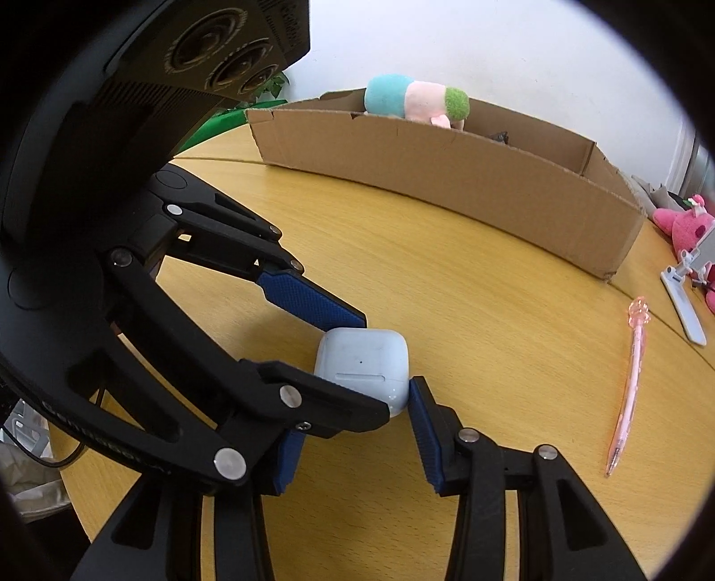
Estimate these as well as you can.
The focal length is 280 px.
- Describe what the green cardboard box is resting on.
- The cardboard box is brown, not green, and it is resting on a wooden table.
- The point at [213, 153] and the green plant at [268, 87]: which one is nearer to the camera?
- The point at [213, 153].
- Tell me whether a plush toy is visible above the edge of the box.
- Yes, it is.
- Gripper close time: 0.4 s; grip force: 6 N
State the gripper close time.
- The gripper close time is 0.4 s.
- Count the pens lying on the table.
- One pen.
